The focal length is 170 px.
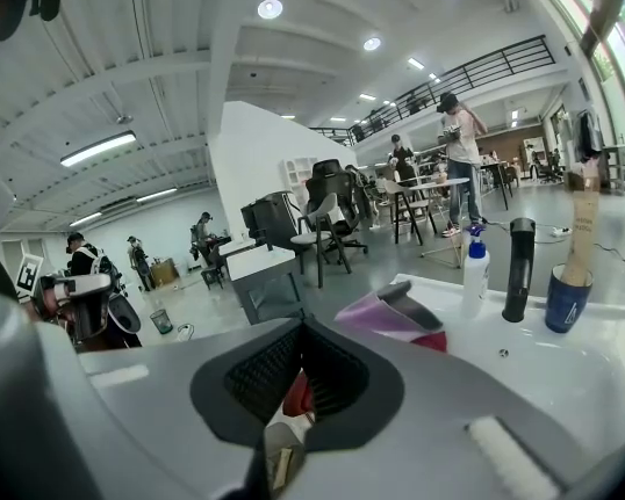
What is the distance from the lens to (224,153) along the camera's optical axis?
251.0 cm

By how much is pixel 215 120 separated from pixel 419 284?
3036 mm

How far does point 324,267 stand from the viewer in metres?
1.986

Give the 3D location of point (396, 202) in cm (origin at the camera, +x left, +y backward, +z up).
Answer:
(-95.0, -181.9, 52.0)

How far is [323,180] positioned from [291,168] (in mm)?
2370

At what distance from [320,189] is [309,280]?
0.950 m

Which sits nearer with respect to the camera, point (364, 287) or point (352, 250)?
point (364, 287)

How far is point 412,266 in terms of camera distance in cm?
144.8

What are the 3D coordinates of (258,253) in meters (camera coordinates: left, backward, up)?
(0.437, -1.380, -0.032)

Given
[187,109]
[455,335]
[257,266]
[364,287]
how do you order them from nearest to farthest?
1. [455,335]
2. [257,266]
3. [364,287]
4. [187,109]

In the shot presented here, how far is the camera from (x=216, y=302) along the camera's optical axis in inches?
97.46

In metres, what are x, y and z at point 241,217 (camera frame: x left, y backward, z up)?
(1.197, -2.755, 0.534)

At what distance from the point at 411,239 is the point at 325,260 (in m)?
1.111

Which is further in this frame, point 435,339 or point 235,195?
point 235,195

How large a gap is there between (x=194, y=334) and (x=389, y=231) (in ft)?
9.892

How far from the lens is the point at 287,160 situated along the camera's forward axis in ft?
11.874

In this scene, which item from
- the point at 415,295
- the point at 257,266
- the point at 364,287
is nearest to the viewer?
the point at 415,295

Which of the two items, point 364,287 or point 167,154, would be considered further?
point 167,154

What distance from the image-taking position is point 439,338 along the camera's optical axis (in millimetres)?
289

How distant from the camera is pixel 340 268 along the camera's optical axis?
1848 mm

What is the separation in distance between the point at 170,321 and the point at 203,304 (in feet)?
2.024

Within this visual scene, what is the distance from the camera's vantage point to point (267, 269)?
100.1 centimetres

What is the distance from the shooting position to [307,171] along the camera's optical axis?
3942 mm
